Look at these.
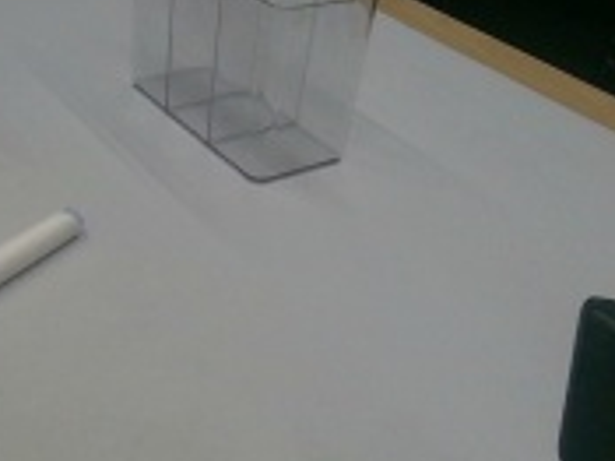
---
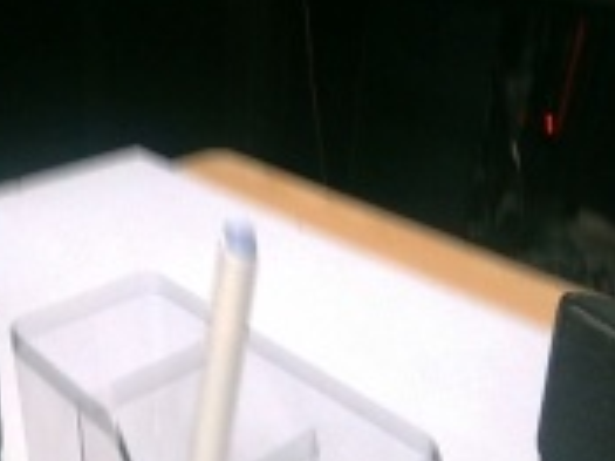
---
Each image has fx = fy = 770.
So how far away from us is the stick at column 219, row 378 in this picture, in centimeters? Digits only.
24.7
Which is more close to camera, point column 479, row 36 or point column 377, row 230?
point column 377, row 230
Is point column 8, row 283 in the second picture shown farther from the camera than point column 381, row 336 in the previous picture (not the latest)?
Yes
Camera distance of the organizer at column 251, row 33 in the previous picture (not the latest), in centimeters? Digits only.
34.5
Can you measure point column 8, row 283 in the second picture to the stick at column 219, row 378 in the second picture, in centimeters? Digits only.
26.9
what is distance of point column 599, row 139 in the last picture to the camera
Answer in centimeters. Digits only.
205.3
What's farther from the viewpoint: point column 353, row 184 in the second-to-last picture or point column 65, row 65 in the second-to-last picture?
point column 65, row 65 in the second-to-last picture
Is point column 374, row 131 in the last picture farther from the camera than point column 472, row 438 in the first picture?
Yes
